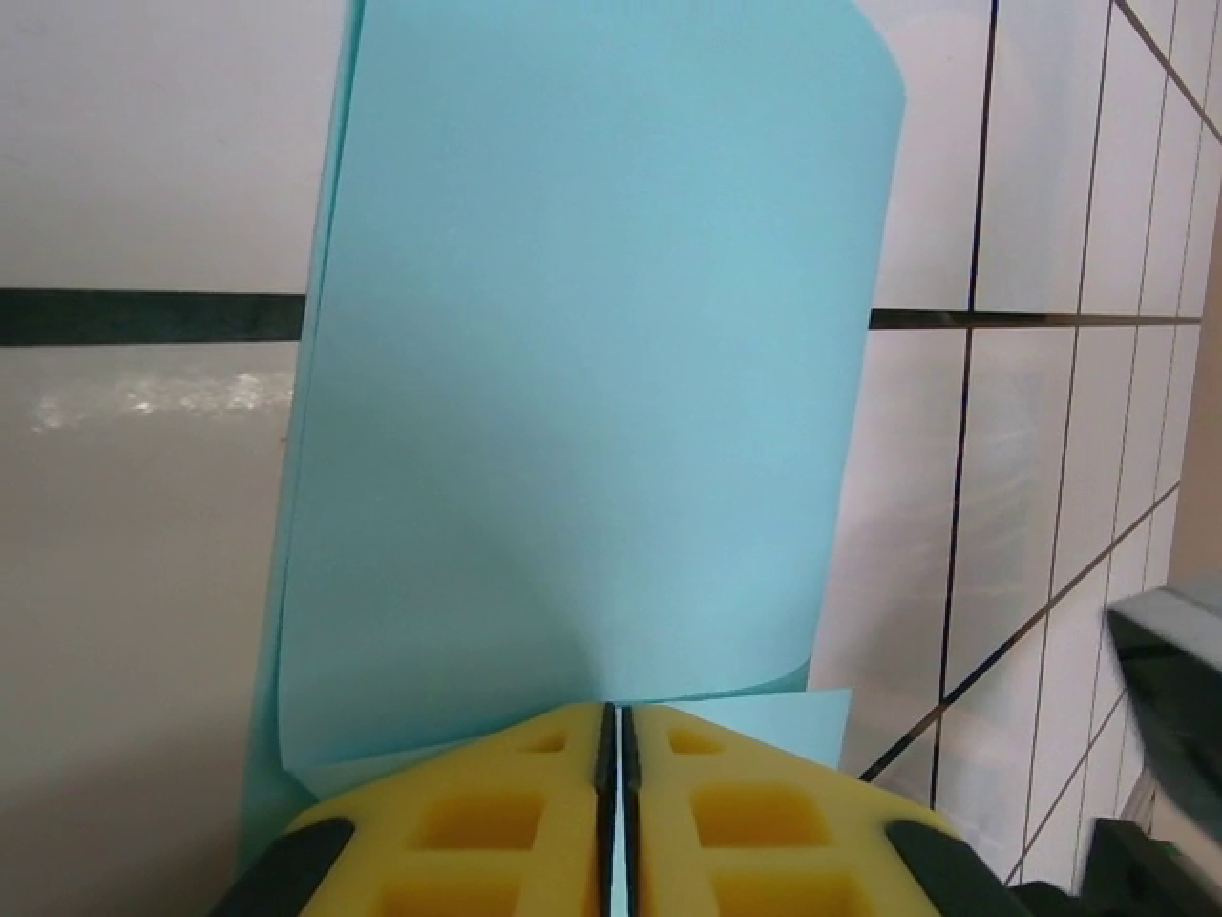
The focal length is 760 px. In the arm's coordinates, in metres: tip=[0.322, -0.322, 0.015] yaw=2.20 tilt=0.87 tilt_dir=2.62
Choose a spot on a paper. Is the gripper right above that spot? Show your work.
Paper: at (575, 383)
Where the gripper would land: (582, 721)
Gap right in the picture ≈ -0.001 m
Gap up in the picture ≈ 0.044 m
Picture right, in the arm's axes = (cos(yaw), sin(yaw)) = (cos(2.20), sin(2.20)) = (-0.589, 0.808)
Picture up, in the arm's axes = (-sin(yaw), cos(yaw)) = (-0.808, -0.589)
Move = gap right × picture right + gap up × picture up = -0.001 × (-0.589, 0.808) + 0.044 × (-0.808, -0.589) = (-0.035, -0.027) m
Goal = tip + move = (0.322, -0.322) + (-0.035, -0.027) = (0.287, -0.349) m
Distance to move = √((-0.035)² + (-0.027)²) = 0.044 m
Lined up (within 0.02 m)? 0.044 ≥ 0.02, so no
